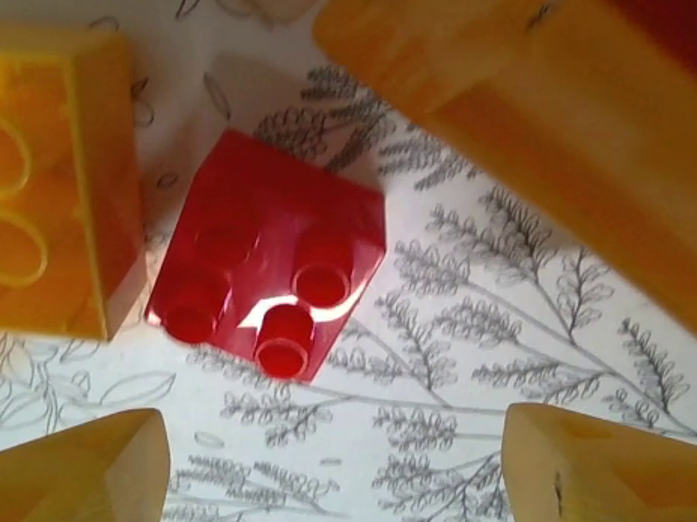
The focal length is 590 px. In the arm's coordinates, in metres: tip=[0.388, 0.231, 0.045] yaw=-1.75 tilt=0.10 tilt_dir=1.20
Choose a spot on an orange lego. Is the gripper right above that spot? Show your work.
Orange lego: pixel (0, 122)
Going straight down, the gripper lands at: (347, 322)
Offset right in the picture ≈ -0.048 m
Offset up in the picture ≈ 0.048 m
Picture right, in the arm's axes = (cos(yaw), sin(yaw)) = (cos(-1.75), sin(-1.75)) = (-0.178, -0.984)
Picture up, in the arm's axes = (-sin(yaw), cos(yaw)) = (0.984, -0.178)
Move = offset right × picture right + offset up × picture up = -0.048 × (-0.178, -0.984) + 0.048 × (0.984, -0.178) = (0.056, 0.039) m
Goal = tip + move = (0.388, 0.231) + (0.056, 0.039) = (0.444, 0.270) m
Length of the move = √(0.056² + 0.039²) = 0.068 m
Lined up (within 0.02 m)? 0.068 ≥ 0.02, so no
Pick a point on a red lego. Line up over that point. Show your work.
Red lego: pixel (279, 245)
Going straight down, the gripper lands at: (347, 322)
Offset right in the picture ≈ -0.009 m
Offset up in the picture ≈ 0.028 m
Picture right, in the arm's axes = (cos(yaw), sin(yaw)) = (cos(-1.75), sin(-1.75)) = (-0.178, -0.984)
Picture up, in the arm's axes = (-sin(yaw), cos(yaw)) = (0.984, -0.178)
Move = offset right × picture right + offset up × picture up = -0.009 × (-0.178, -0.984) + 0.028 × (0.984, -0.178) = (0.029, 0.004) m
Goal = tip + move = (0.388, 0.231) + (0.029, 0.004) = (0.417, 0.235) m
Length of the move = √(0.029² + 0.004²) = 0.029 m
Lined up already (within 0.02 m)? 0.029 ≥ 0.02, so no
